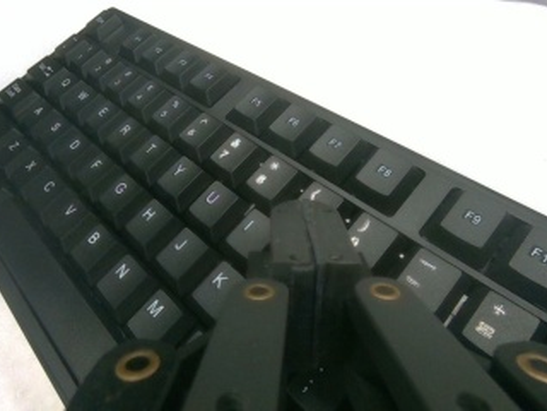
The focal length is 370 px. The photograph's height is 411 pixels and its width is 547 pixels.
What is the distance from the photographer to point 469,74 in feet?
0.505

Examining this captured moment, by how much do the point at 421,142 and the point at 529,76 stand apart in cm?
5.3

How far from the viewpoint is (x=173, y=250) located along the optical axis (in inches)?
4.73

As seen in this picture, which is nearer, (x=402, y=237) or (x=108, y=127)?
(x=402, y=237)

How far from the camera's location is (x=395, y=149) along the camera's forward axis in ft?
0.406

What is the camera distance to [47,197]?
0.146 meters

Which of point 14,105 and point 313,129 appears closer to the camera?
point 313,129

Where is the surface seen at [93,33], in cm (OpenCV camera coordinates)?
(-9.9, -9.5, 20.1)

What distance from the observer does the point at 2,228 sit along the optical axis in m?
0.144

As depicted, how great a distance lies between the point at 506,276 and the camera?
96mm

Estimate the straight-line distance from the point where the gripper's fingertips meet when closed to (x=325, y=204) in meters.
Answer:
0.013

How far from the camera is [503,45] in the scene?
0.521 feet

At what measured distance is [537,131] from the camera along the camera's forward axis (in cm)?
13.5

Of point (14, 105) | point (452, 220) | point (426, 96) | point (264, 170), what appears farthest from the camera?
point (14, 105)

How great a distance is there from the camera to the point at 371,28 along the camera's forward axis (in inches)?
7.12

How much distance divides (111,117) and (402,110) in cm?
12.3

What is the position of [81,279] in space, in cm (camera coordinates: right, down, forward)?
(-6.6, 2.6, 12.6)

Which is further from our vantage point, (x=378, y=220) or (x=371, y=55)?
(x=371, y=55)

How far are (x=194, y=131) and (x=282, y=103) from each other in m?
0.036

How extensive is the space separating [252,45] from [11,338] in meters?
0.168

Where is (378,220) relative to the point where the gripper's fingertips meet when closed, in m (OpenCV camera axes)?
(0.024, -0.004, -0.001)

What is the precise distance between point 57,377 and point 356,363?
0.311 ft

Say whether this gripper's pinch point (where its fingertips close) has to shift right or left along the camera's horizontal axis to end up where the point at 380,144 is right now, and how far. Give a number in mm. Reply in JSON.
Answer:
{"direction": "right", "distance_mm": 29}

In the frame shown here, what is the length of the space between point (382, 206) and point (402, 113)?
55 millimetres

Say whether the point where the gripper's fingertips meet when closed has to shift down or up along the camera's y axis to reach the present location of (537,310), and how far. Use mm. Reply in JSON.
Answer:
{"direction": "down", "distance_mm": 17}

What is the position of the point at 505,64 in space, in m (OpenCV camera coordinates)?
(0.095, -0.058, 0.153)

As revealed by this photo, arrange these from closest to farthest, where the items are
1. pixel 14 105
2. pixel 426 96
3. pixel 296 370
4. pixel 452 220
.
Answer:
pixel 296 370 < pixel 452 220 < pixel 426 96 < pixel 14 105
